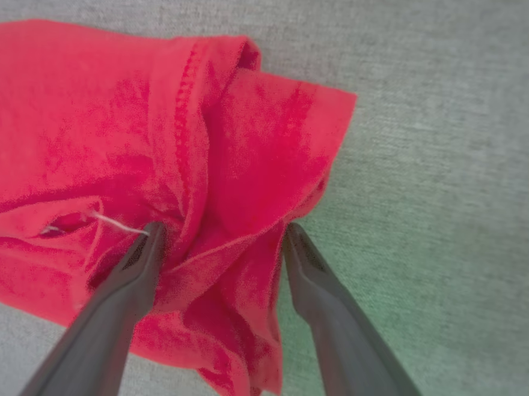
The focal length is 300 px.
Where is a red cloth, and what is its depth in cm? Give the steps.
Pixel: (20, 125)
Opposite edges: (29, 312), (101, 30)
Apparent size = √((101 - 29)² + (312 - 30)²) = 291 px
Actual size ≈ 13.0 cm
Depth = focal length · actual size / apparent size = 300 · 13.0 / 291 = 13.4 cm
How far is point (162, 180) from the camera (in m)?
0.104
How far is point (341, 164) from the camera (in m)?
0.101
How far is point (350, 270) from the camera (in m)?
0.102
